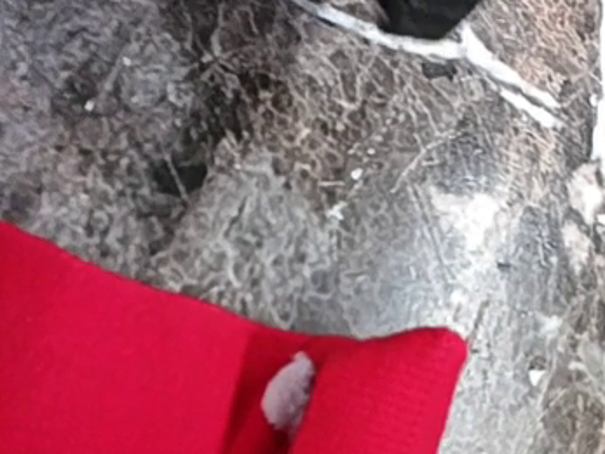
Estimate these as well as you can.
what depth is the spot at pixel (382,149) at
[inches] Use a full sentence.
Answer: In camera coordinates, the spot at pixel (382,149) has a depth of 4.7 in.
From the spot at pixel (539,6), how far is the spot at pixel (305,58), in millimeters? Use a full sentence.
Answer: The real-world distance between the spot at pixel (539,6) and the spot at pixel (305,58) is approximately 67 mm.
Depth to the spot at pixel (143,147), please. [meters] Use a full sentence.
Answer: The spot at pixel (143,147) has a depth from the camera of 0.109 m.
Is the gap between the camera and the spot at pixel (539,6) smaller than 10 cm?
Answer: No
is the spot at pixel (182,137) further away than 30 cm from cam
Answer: No
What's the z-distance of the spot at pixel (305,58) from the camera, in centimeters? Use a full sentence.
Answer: Seen from the camera, the spot at pixel (305,58) lies at a depth of 12.1 cm.
